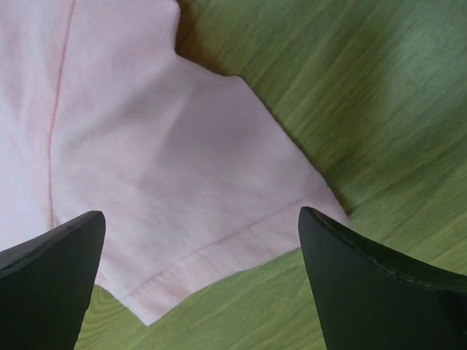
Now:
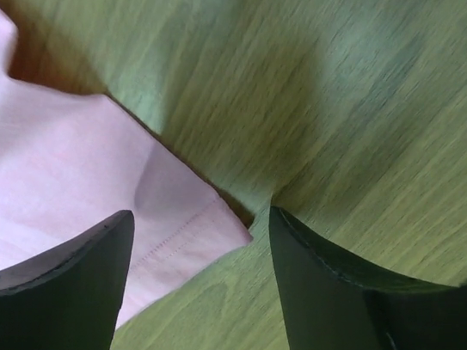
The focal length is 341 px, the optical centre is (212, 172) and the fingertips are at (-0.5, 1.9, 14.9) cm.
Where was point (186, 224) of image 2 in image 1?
[287, 206]
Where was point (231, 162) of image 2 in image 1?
[346, 155]
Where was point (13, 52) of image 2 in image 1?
[175, 30]
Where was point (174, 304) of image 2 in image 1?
[254, 278]
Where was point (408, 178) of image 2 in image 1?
out of view
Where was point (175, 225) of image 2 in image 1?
[276, 206]
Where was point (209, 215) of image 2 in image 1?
[312, 200]
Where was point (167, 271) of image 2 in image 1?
[258, 246]
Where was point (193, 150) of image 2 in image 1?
[312, 139]
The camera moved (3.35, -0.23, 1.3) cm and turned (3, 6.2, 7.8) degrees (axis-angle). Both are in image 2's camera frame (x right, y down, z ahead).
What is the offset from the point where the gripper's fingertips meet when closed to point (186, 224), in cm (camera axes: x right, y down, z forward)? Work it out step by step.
Same point in image 1: (287, 206)
Lens distortion: small
With the camera's turn undone = (287, 206) rotated by (-3, -6.2, -7.8) degrees = (255, 215)
Parallax in x = 255 - 186 = 69 px
Pixels from centre = 255 - 212 = 43 px
Depth = (focal length * move right - pixels from centre * move ahead) / parallax = (341 * 3.35 - 43 * 1.3) / 69 = (1142.35 - 55.9) / 69 = 1086.45 / 69 = 15.7 cm
Right of the camera = (x - centre x) * depth / focal length = (186 - 212) * 15.7 / 341 = -1.2 cm
Down from the camera = (y - centre y) * depth / focal length = (224 - 172) * 15.7 / 341 = 2.4 cm
Offset = (right, down, depth) - fingertips = (-1.2, 2.4, 15.7) - (-0.5, 1.9, 14.9) = (-0.7, 0.5, 0.8) cm
Between the fingers? yes
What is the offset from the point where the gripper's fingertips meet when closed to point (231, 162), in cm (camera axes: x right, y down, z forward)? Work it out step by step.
Same point in image 1: (346, 155)
Lens distortion: small
With the camera's turn undone = (346, 155) rotated by (-3, -6.2, -7.8) degrees = (303, 158)
Parallax in x = 303 - 231 = 72 px
Pixels from centre = 303 - 212 = 91 px
Depth = (focal length * move right - pixels from centre * move ahead) / parallax = (341 * 3.35 - 91 * 1.3) / 72 = (1142.35 - 118.3) / 72 = 1024.05 / 72 = 14.2 cm
Right of the camera = (x - centre x) * depth / focal length = (231 - 212) * 14.2 / 341 = 0.8 cm
Down from the camera = (y - centre y) * depth / focal length = (162 - 172) * 14.2 / 341 = -0.4 cm
Offset = (right, down, depth) - fingertips = (0.8, -0.4, 14.2) - (-0.5, 1.9, 14.9) = (1.3, -2.3, -0.7) cm
Between the fingers? no
